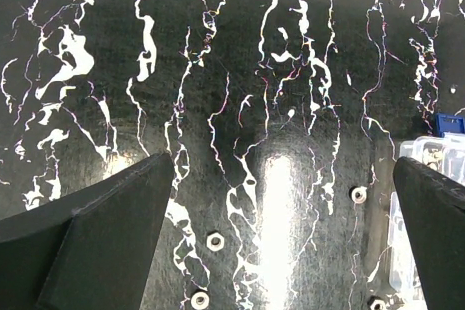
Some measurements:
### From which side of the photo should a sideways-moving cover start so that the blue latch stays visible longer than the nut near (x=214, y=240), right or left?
left

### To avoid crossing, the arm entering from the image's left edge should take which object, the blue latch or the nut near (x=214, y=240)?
the nut

